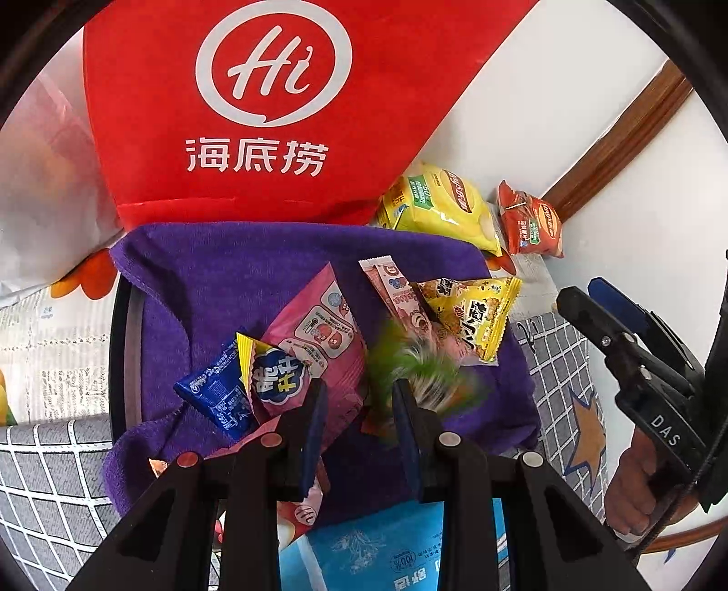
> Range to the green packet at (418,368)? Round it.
7 inches
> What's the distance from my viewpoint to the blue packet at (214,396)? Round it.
6 inches
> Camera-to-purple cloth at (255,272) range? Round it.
8 inches
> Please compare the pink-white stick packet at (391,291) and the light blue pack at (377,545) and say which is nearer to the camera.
The light blue pack
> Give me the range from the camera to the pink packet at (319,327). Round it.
6 inches
